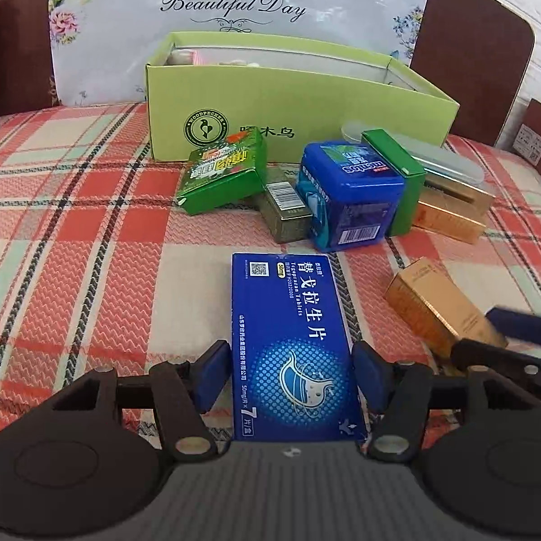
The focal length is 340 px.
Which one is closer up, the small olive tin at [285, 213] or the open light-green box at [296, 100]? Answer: small olive tin
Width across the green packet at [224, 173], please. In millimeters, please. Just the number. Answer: 66
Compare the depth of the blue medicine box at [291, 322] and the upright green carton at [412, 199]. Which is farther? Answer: upright green carton
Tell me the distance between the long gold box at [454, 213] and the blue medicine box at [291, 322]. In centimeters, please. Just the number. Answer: 18.6
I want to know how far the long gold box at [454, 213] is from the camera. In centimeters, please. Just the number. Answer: 25.6
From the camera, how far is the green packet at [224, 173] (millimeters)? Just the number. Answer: 213
